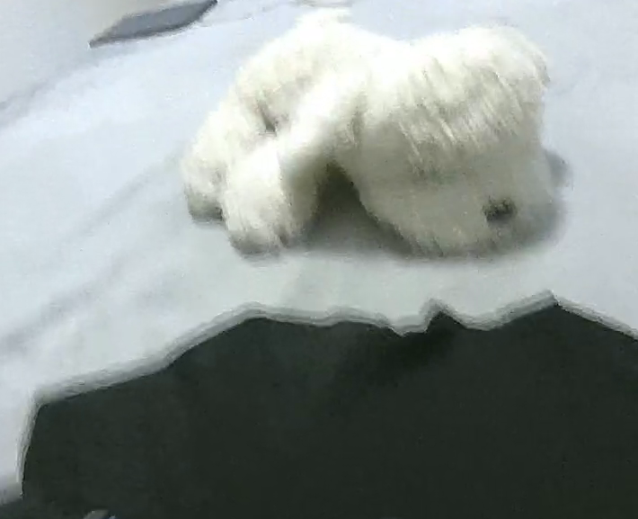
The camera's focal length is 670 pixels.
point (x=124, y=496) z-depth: 27.3 centimeters
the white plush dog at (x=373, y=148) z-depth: 40.3 centimeters
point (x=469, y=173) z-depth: 38.6 centimeters
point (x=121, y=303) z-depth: 42.7 centimeters
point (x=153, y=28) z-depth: 138.2 centimeters
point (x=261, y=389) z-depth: 31.6 centimeters
